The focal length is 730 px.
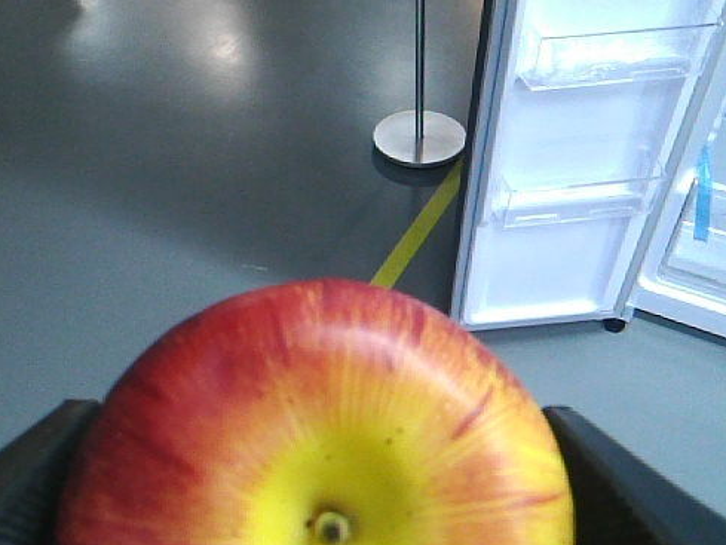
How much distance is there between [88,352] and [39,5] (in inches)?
76.10

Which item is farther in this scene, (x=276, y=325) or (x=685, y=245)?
(x=685, y=245)

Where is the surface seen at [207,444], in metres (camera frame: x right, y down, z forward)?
(-0.019, 0.021, 0.090)

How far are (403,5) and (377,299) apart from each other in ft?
9.61

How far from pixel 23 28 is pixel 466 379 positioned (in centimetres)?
310.5

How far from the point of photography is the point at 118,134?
2.23 meters

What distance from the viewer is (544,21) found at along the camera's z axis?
1088mm

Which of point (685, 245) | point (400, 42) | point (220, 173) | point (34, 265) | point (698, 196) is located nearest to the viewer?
point (698, 196)

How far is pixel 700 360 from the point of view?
158.0cm

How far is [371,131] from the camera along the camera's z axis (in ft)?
7.28

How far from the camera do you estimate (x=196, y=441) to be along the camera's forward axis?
90mm

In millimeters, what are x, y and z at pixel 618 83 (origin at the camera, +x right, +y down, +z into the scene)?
(398, -296, 1180)

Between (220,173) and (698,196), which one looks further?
(220,173)

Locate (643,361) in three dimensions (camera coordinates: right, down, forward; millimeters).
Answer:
(585, 187, 1577)

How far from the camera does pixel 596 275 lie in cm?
151.4

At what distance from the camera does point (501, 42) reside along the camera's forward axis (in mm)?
1100

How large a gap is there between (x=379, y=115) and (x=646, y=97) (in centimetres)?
116.8

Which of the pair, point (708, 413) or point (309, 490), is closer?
point (309, 490)

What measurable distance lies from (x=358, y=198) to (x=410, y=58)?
78.5 cm

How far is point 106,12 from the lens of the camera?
9.341 ft

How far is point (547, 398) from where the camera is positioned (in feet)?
4.93

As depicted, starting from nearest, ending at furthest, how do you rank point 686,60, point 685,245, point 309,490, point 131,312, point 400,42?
point 309,490, point 686,60, point 685,245, point 131,312, point 400,42

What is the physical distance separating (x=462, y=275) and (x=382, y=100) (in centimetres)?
106.7
